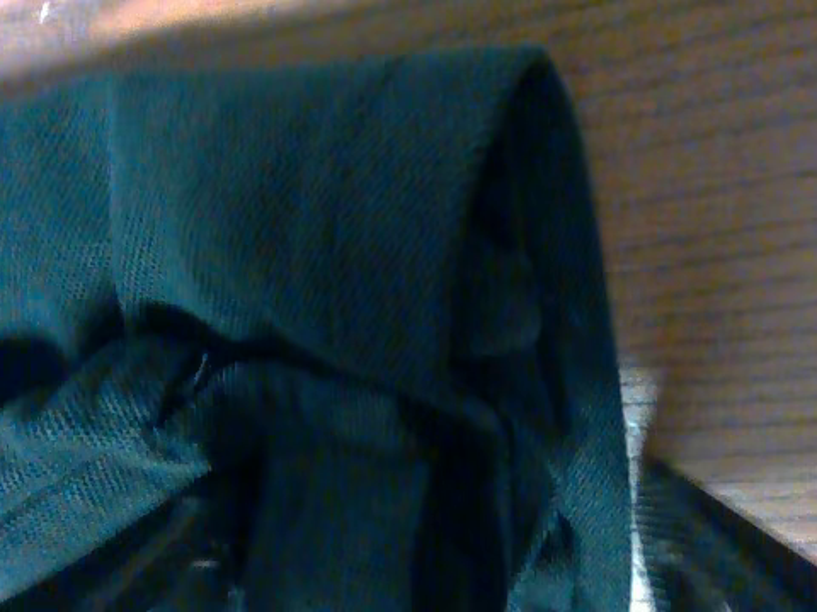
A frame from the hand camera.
> How should I move — left/right, up/down — so the gripper aims at the dark cloth at [290, 243]? Give it in cm.
Shift it 2.0 centimeters to the left and 4.7 centimeters up.
> please estimate depth for the dark cloth at [290, 243]
Give it in cm.
It's about 7.6 centimeters away.
